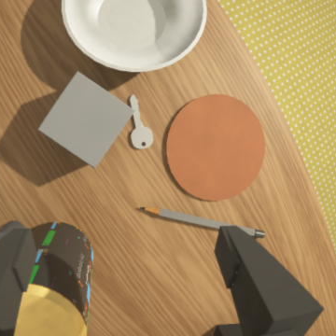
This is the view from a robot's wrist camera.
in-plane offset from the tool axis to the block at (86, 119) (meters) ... left by 0.03, then up by 0.02
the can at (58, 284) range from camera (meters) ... 0.16
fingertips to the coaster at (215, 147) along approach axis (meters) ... 0.15
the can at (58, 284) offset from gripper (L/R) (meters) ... left by 0.04
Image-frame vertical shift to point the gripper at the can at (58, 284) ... down
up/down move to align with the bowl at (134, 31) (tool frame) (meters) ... up by 0.08
